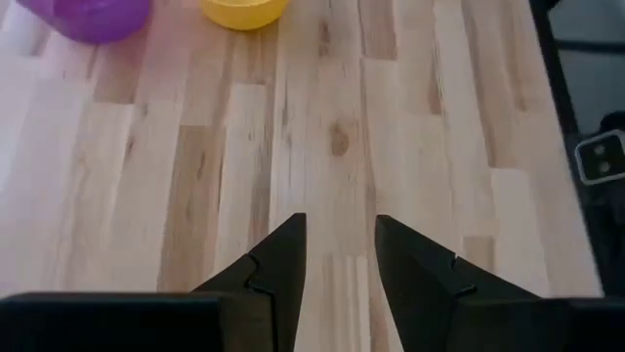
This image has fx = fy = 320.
Give me the fingertip distance to the purple bowl located at (92,21).
=> Roughly 12.5 inches
The gripper needs to line up with the yellow bowl located at (255,15); what side-to-side move does that take?
=> Left by 2.8 inches
Estimate how far from the lens the yellow bowl located at (255,15) is.
=> Roughly 12.3 inches
